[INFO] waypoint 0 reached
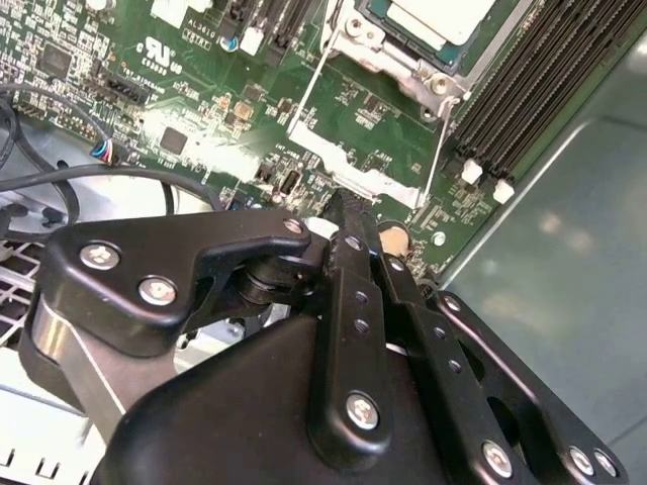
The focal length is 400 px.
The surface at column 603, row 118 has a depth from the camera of 180 millimetres.
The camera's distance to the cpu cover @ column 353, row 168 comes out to 204 millimetres.
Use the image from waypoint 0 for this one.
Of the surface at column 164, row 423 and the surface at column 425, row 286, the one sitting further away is the surface at column 425, row 286.
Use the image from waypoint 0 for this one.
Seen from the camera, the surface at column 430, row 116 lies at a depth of 194 millimetres.
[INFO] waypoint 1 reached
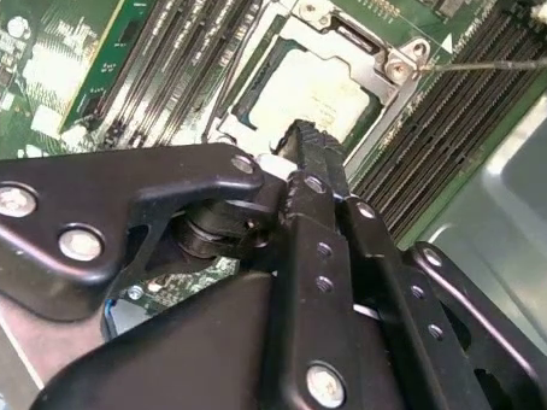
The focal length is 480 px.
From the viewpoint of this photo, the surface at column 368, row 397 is 74 millimetres away.
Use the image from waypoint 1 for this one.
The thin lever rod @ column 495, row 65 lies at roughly 207 millimetres from the camera.
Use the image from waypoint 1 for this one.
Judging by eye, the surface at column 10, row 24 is 191 millimetres from the camera.
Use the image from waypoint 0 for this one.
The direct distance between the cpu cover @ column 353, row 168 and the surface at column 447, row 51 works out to 67 millimetres.
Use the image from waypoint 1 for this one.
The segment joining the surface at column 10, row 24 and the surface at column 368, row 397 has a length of 198 millimetres.
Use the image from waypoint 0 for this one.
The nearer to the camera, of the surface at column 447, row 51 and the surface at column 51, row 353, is the surface at column 51, row 353.
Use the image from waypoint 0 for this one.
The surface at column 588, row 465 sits 80 millimetres from the camera.
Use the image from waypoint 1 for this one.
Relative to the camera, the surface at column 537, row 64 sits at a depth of 205 millimetres.
